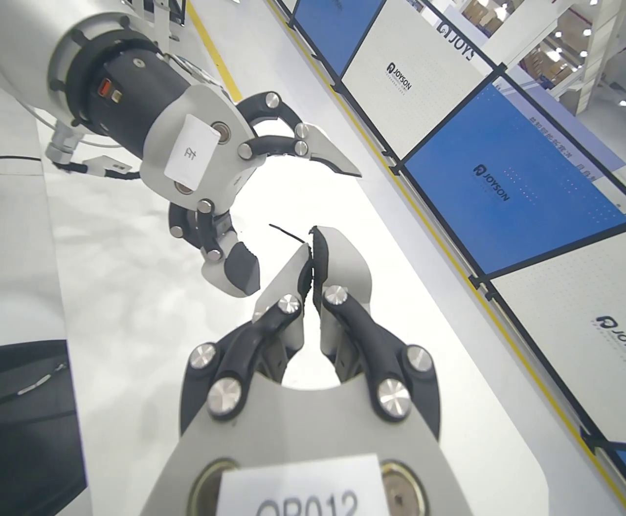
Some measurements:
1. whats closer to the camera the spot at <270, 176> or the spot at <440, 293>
When the spot at <270, 176> and the spot at <440, 293> are compared by distance to the camera, the closer is the spot at <270, 176>.
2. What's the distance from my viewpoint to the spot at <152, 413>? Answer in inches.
The spot at <152, 413> has a depth from the camera of 7.6 inches.
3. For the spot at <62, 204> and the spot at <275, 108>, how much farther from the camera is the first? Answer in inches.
The extra depth of the spot at <62, 204> over the spot at <275, 108> is 3.7 inches.
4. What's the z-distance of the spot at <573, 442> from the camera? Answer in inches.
The depth at the spot at <573, 442> is 64.1 inches.
